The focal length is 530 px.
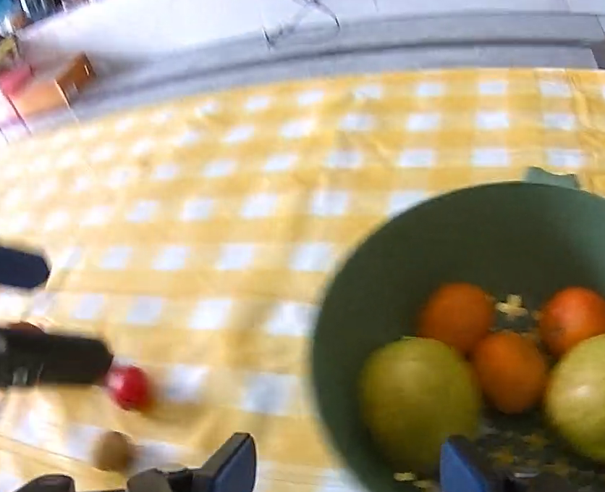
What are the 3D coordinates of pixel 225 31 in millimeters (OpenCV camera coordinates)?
(-282, -767, 1823)

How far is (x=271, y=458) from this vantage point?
295mm

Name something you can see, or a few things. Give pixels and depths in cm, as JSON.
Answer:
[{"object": "small red fruit", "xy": [130, 388], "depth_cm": 33.8}, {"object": "green bowl", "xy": [539, 214], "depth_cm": 28.2}, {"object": "yellow checked tablecloth", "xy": [286, 177], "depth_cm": 47.7}, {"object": "brown kiwi", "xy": [114, 451], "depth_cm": 31.0}]

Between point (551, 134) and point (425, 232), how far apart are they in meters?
0.216

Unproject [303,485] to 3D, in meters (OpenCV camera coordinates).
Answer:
(-0.001, 0.131, 0.278)

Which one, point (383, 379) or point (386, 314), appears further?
point (386, 314)

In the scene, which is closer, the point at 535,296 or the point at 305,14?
the point at 535,296

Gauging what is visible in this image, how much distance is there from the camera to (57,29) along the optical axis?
196.0cm

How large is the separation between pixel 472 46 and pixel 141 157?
1.149m

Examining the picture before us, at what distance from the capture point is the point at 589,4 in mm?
1398

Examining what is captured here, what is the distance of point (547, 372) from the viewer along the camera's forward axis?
25.2cm

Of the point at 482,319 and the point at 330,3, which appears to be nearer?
the point at 482,319

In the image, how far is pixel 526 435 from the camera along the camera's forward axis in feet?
0.846

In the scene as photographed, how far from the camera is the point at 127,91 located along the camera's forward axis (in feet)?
6.041

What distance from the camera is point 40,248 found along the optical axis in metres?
0.527

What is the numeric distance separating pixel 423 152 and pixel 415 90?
0.105 metres

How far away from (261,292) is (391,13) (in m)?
1.507

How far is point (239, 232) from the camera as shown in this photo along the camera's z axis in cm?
44.3
